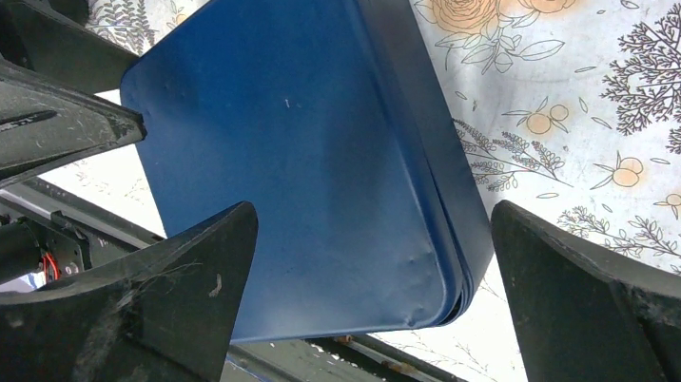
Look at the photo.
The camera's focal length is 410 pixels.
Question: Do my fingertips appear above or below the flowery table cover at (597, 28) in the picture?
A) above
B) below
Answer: B) below

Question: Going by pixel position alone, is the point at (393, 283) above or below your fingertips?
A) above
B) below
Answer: B) below

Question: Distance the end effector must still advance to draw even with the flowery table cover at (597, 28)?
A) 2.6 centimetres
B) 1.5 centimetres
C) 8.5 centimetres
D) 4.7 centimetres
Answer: C) 8.5 centimetres

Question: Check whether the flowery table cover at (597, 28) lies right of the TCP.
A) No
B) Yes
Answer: B) Yes

